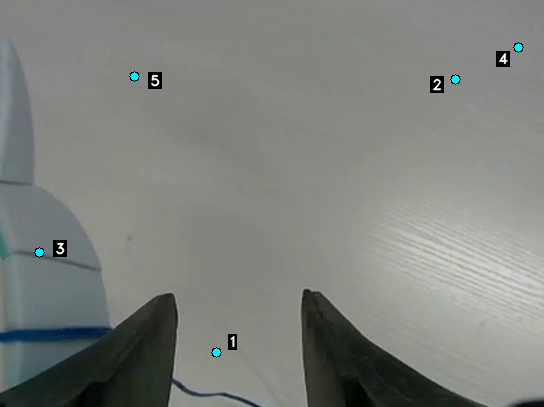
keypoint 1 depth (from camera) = 36.5 cm
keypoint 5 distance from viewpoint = 43.5 cm
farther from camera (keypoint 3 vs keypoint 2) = keypoint 2
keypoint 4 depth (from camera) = 40.8 cm
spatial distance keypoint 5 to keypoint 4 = 28.8 cm
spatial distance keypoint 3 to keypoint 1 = 24.6 cm
